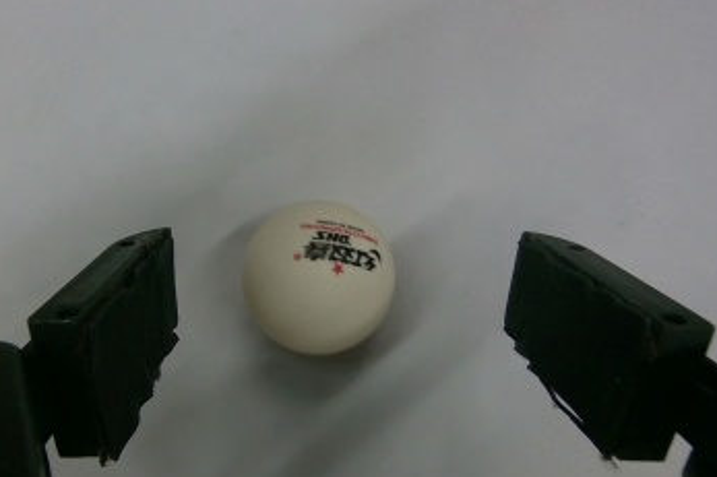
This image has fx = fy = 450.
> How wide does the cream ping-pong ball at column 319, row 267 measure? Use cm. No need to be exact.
My estimate is 4 centimeters.
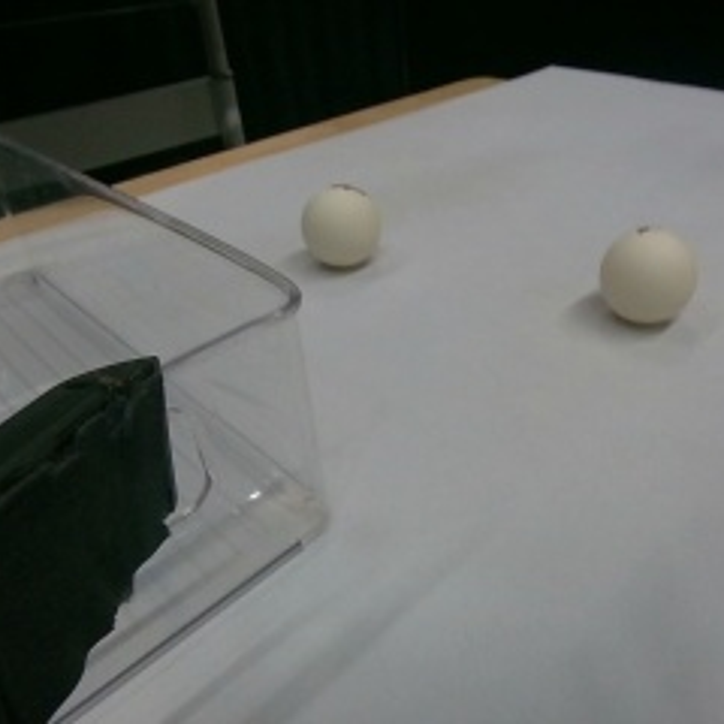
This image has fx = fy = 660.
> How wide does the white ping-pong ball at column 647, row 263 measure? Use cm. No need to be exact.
My estimate is 4 centimeters.
